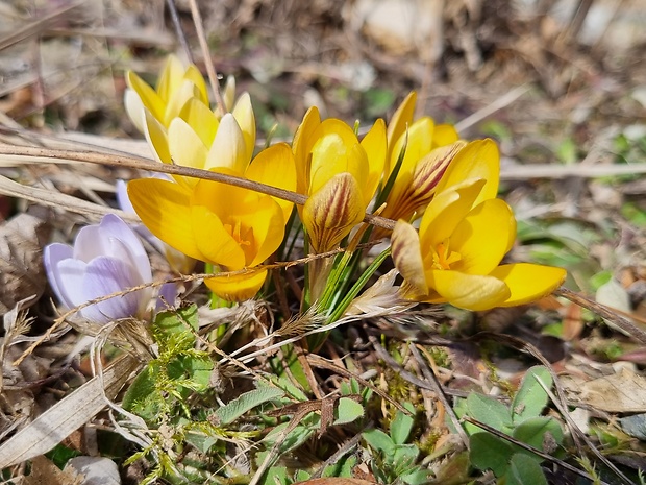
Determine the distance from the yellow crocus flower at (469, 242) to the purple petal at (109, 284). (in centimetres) 10 centimetres
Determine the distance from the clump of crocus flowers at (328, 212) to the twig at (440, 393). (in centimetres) 8 centimetres
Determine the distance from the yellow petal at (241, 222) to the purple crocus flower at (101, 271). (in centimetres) 4 centimetres
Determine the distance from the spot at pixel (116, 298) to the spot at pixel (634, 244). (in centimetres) 23 centimetres
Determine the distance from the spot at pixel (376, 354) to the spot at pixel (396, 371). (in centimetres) 1 centimetre
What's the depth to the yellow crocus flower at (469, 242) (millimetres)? 244 millimetres
